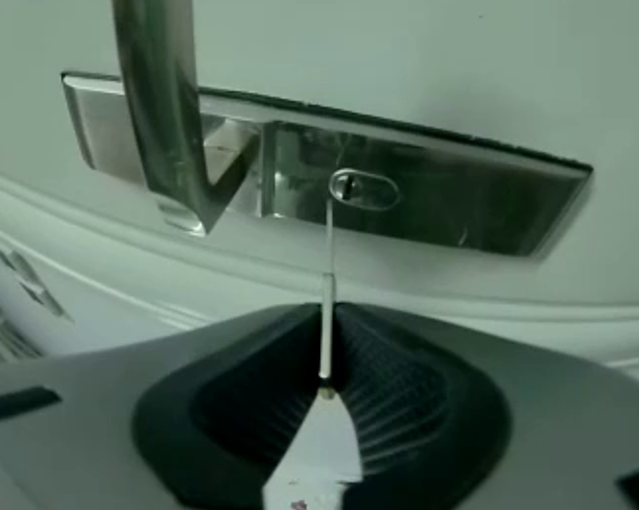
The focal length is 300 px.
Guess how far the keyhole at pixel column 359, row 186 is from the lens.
Estimated at 0.154 m.
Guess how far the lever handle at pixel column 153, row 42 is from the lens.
Estimated at 0.064 m.
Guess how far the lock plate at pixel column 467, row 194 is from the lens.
Estimated at 0.148 m.
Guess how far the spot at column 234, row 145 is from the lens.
Estimated at 0.142 m.
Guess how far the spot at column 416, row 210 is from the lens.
Estimated at 0.160 m.
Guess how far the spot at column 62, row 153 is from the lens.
Estimated at 0.191 m.
